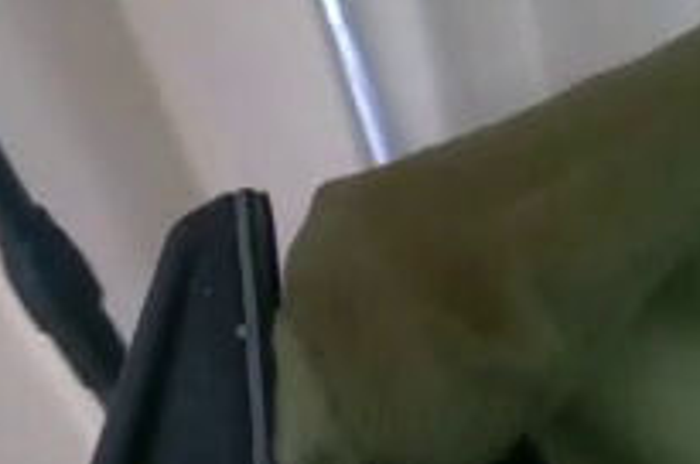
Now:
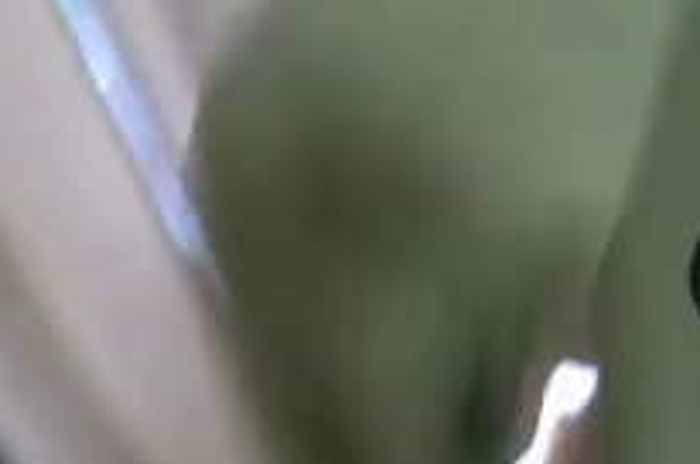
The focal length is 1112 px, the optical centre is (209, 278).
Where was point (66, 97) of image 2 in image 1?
[316, 116]
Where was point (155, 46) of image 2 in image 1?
[416, 74]
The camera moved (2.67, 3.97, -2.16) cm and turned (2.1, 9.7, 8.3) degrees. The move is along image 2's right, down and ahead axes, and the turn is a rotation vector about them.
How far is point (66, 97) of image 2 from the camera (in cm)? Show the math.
Same point in image 1: (316, 116)
Lens distortion: small
Corrected for the turn = (316, 116) rotated by (-2.1, -9.7, -8.3) degrees = (106, 157)
Parallax in y = 157 - 97 = 60 px
Pixels from centre = 157 - 278 = -121 px
Depth = (focal length * move down - pixels from centre * move ahead) / parallax = (1112 * 3.97 - (-121) * (-2.16)) / 60 = (4414.64 - 261.36) / 60 = 4153.28 / 60 = 69.2 cm
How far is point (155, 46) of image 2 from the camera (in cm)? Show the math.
Same point in image 1: (416, 74)
Lens distortion: small
Corrected for the turn = (416, 74) rotated by (-2.1, -9.7, -8.3) degrees = (197, 105)
Parallax in y = 105 - 46 = 59 px
Pixels from centre = 105 - 278 = -173 px
Depth = (focal length * move down - pixels from centre * move ahead) / parallax = (1112 * 3.97 - (-173) * (-2.16)) / 59 = (4414.64 - 373.68) / 59 = 4040.96 / 59 = 68.5 cm
